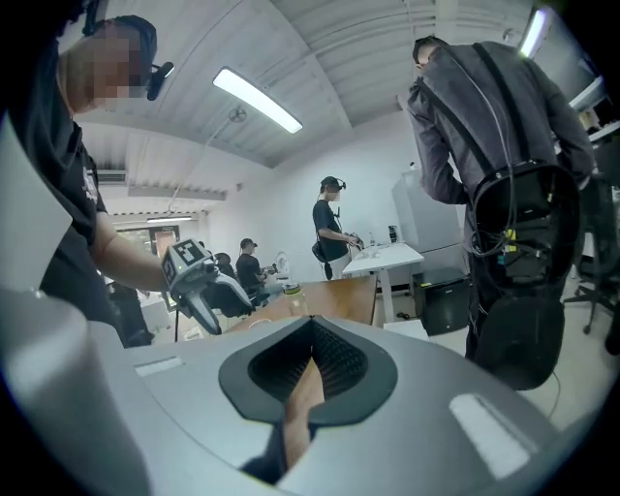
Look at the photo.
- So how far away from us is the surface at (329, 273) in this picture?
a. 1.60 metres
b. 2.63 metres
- a.
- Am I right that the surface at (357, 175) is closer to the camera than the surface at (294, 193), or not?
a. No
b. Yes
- b.
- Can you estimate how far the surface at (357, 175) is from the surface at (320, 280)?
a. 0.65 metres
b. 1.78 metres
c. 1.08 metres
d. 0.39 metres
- b.
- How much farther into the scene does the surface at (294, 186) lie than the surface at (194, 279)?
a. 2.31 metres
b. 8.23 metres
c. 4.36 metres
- a.
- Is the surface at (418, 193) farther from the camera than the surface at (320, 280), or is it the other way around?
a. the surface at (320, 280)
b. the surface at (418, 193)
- a.
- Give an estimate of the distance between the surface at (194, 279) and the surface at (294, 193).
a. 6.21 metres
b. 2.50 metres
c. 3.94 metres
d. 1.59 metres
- b.
